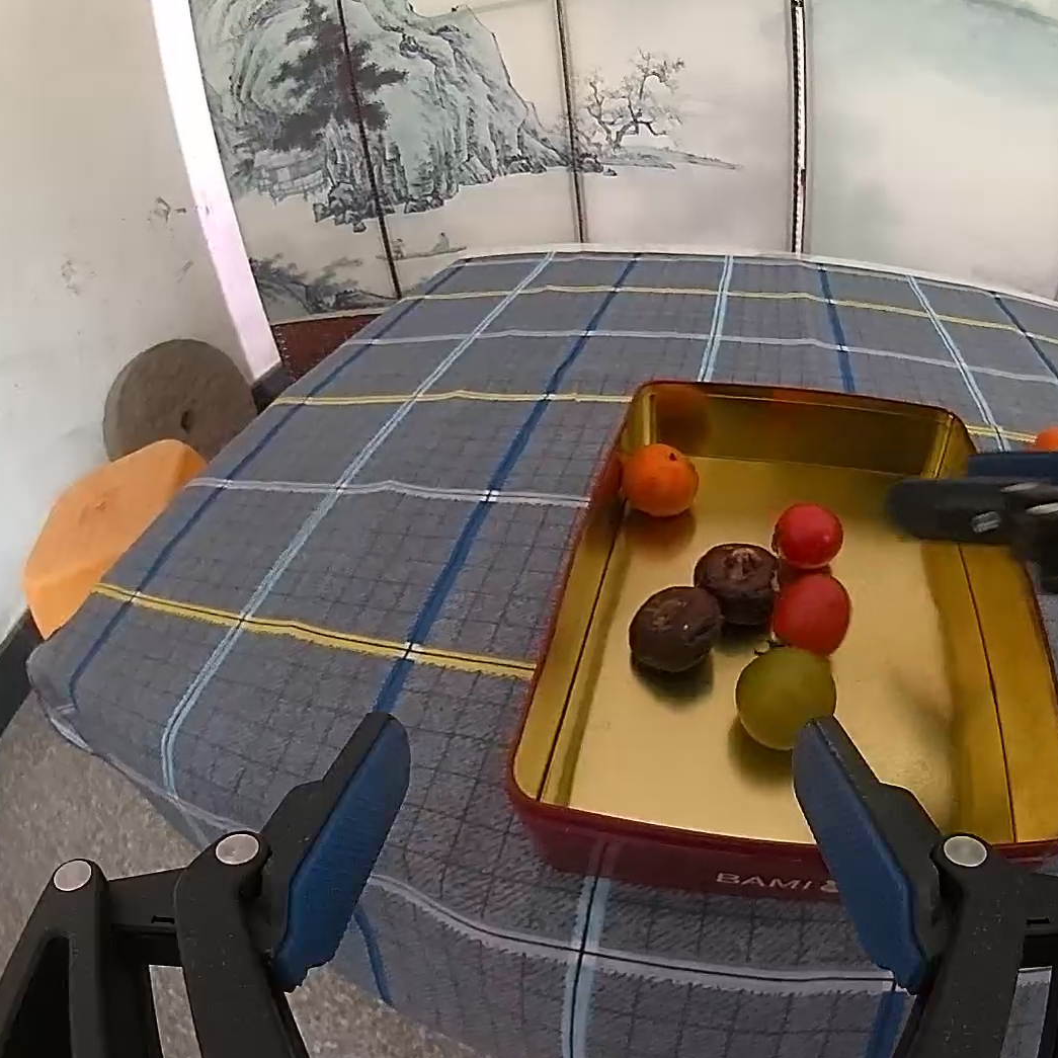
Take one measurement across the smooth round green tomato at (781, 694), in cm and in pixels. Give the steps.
Physical size ~ 3.6 cm
Endpoints: (744, 727), (824, 659)
Apparent size = sqrt((824 - 744)**2 + (727 - 659)**2) = 105 px
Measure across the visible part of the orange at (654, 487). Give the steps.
Physical size ~ 3.4 cm
Endpoints: (643, 512), (674, 448)
Apparent size = sqrt((674 - 643)**2 + (512 - 448)**2) = 71 px
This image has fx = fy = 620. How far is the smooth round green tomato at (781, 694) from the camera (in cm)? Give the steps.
Depth = focal length * physical size / apparent size = 620 * 3.6 / 105 = 21.3 cm
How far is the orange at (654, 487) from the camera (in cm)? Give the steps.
Depth = focal length * physical size / apparent size = 620 * 3.4 / 71 = 29.7 cm
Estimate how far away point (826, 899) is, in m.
0.17
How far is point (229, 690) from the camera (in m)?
0.25
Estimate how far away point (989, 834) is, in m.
0.17
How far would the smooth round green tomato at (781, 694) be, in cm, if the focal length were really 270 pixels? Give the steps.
Depth = focal length * physical size / apparent size = 270 * 3.6 / 105 = 9.3 cm
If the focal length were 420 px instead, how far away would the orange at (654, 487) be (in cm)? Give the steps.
Depth = focal length * physical size / apparent size = 420 * 3.4 / 71 = 20.1 cm
